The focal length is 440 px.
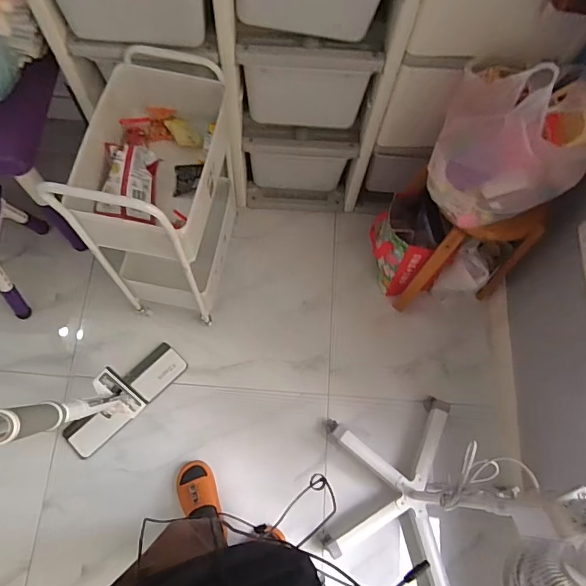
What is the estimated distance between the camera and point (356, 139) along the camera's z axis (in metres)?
1.346

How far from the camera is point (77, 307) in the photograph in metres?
1.404

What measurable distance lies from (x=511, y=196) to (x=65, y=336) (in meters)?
1.283

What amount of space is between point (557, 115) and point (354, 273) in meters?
0.685

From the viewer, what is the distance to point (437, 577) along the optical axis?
42.77 inches

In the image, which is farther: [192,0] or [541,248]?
[541,248]

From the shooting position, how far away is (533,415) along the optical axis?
1.166 metres

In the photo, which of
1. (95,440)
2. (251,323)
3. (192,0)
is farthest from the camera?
(251,323)

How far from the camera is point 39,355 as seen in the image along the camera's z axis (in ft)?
4.483

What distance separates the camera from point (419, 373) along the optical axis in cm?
138.9

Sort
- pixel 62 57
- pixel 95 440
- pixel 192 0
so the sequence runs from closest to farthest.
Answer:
pixel 192 0, pixel 62 57, pixel 95 440

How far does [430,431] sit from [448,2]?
1.000m

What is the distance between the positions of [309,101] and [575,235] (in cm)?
73.4

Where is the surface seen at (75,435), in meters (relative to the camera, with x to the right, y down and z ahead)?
(-0.631, 0.421, 1.223)

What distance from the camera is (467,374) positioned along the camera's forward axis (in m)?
1.385

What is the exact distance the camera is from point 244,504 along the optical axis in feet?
4.021

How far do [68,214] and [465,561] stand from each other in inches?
53.85

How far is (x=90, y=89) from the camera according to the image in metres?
1.150

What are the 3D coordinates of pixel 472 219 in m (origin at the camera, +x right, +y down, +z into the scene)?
(0.420, -0.160, 1.088)

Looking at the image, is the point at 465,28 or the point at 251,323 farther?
the point at 251,323

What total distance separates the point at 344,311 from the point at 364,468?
1.624 feet

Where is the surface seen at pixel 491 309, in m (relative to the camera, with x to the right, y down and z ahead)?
(0.640, 0.066, 1.459)
